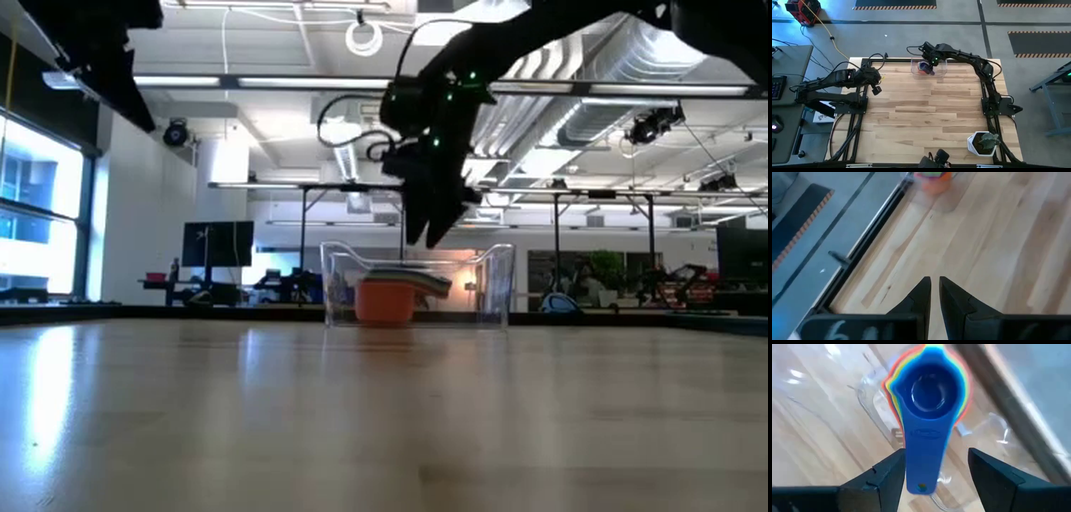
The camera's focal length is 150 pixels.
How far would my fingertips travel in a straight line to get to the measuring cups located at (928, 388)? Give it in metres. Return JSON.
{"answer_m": 0.060}
